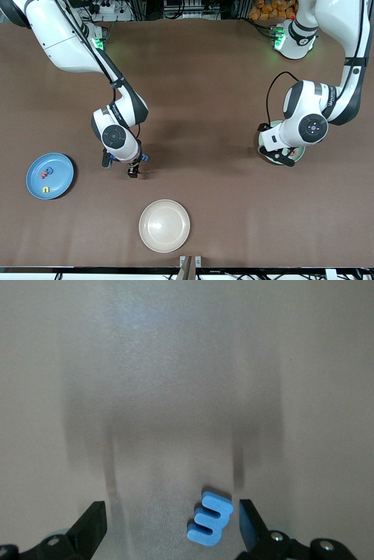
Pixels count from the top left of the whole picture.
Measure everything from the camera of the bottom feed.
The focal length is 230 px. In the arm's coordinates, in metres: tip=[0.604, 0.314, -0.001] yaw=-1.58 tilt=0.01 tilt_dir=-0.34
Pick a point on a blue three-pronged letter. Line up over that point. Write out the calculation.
Blue three-pronged letter: at (210, 515)
Spot straight below the gripper: (173, 500)
Error right in the picture ≈ 0.026 m
Error up in the picture ≈ -0.009 m
Picture right, in the arm's axes = (cos(yaw), sin(yaw)) = (cos(-1.58), sin(-1.58)) = (-0.009, -1.000)
Picture up, in the arm's axes = (-sin(yaw), cos(yaw)) = (1.000, -0.009)
Move = error right · picture right + error up · picture up = 0.026 · (-0.009, -1.000) + (-0.009) · (1.000, -0.009) = (-0.009, -0.026) m
Target = tip + move = (0.604, 0.314) + (-0.009, -0.026) = (0.595, 0.288) m
Distance to move = √((-0.009)² + (-0.026)²) = 0.028 m
Already lined up (within 0.02 m)? 0.028 ≥ 0.02, so no
